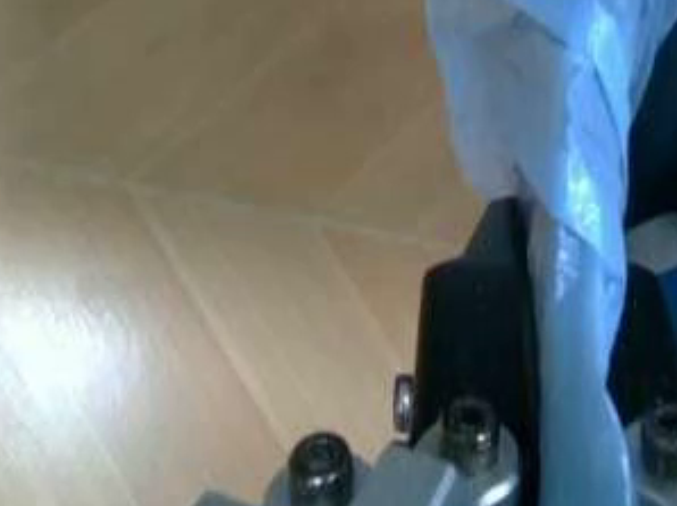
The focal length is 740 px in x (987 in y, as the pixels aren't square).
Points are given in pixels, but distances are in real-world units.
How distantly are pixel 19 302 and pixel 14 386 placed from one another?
6.4 cm

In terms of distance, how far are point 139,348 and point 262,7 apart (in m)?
0.32

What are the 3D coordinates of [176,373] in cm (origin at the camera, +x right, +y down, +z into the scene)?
(-16.6, 9.5, 83.4)

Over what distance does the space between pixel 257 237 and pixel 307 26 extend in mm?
203

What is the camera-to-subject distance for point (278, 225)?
87.2 centimetres

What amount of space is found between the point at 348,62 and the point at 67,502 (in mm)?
469

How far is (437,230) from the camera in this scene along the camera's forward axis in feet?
2.93

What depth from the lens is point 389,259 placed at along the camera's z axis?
881 mm

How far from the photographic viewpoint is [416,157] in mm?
903

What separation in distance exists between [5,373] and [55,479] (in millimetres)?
95

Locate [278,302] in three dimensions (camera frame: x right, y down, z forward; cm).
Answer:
(-6.2, 4.1, 85.9)

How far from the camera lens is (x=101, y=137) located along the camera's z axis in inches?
33.95

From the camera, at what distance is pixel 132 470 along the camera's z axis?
81.2 cm

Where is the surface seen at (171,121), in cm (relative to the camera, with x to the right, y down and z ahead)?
(-18.0, -11.1, 87.5)

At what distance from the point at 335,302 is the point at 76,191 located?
28.7 cm

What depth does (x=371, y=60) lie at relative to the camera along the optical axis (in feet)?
3.00

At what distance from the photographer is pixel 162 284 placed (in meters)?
0.85

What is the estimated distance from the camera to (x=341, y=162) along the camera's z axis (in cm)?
89.3
